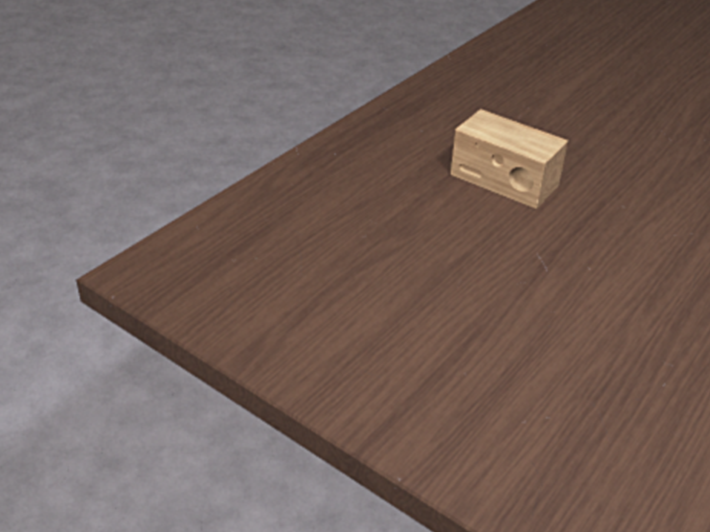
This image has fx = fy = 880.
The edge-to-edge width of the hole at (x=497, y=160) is 14 mm.
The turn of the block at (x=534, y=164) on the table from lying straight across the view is 35 deg.
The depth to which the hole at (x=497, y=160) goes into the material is 5 mm.
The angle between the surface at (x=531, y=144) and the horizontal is 0 deg.
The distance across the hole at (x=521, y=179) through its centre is 28 mm.
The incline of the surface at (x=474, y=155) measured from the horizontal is 90 deg.
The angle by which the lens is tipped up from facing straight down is 50 deg.
